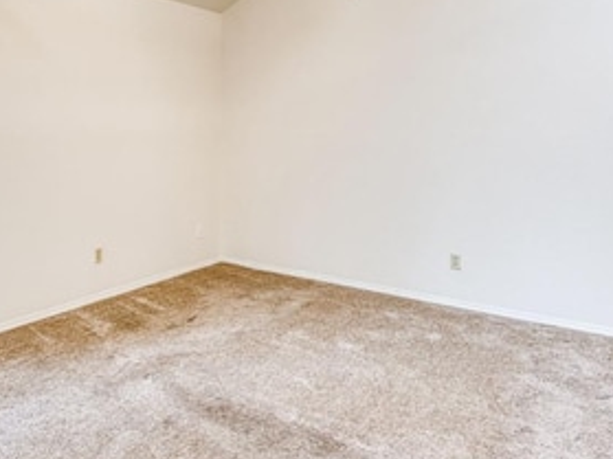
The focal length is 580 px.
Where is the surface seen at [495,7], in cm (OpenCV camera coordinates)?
(131, -159, 413)

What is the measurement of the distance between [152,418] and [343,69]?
315cm

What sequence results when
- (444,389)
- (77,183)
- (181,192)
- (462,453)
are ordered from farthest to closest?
(181,192)
(77,183)
(444,389)
(462,453)

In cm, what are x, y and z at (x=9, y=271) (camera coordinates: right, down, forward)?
(-198, 28, 367)

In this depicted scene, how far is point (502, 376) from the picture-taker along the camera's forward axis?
347cm

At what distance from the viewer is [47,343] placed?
139 inches

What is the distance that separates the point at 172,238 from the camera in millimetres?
5088

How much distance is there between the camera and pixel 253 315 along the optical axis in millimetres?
4244

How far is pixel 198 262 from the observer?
545cm

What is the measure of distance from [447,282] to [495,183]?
2.71 ft

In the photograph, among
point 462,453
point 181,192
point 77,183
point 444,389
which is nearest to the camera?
point 462,453

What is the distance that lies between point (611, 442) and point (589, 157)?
1884 millimetres

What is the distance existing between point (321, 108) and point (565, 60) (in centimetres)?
183

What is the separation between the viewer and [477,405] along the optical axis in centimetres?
313

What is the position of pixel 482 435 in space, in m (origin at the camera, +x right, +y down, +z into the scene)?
(0.73, 0.87, 2.84)

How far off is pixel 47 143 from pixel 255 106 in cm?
207

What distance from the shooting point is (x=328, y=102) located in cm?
487

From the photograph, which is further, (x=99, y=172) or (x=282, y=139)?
(x=282, y=139)

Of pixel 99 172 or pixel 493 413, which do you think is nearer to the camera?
pixel 493 413

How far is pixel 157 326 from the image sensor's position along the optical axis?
3930 millimetres

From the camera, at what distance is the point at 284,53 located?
198 inches

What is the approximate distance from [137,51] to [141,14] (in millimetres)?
318
